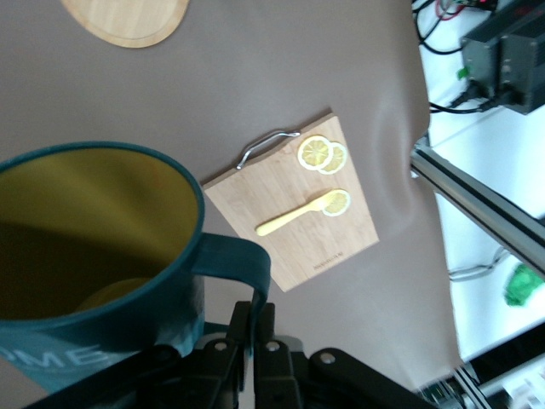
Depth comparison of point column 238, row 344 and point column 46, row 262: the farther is point column 46, row 262.
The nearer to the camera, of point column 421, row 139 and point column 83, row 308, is point column 83, row 308.
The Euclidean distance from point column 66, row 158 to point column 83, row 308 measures 84 millimetres.
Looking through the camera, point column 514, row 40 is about 451 millimetres away.
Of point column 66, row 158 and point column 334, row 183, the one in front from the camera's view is point column 66, row 158.
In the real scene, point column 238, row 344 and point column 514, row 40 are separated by 552 millimetres, point to point.
